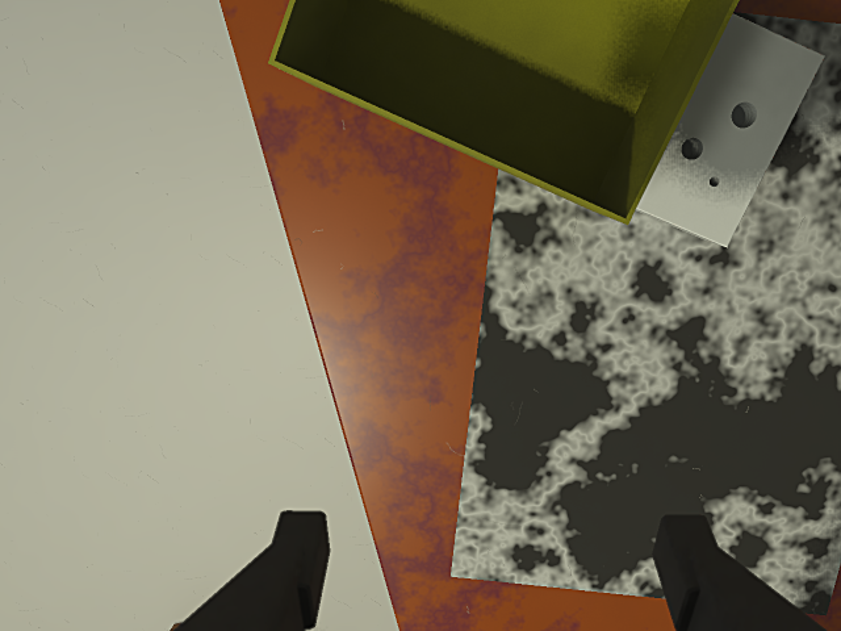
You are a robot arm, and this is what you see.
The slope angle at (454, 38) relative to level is 0 degrees.
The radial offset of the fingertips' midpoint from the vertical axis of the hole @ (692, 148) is 129 millimeters.
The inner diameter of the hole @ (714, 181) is 5 millimeters.
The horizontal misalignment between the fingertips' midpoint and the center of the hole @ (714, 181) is 130 millimeters.
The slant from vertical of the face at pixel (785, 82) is 90 degrees.
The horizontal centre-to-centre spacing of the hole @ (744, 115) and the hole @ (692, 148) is 27 millimeters.
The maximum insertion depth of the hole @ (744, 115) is 13 millimeters.
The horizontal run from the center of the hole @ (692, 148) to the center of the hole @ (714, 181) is 19 millimeters.
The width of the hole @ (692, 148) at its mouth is 10 millimeters.
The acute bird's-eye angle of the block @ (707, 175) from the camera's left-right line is 68 degrees.
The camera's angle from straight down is 14 degrees.
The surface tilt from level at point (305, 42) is 90 degrees.
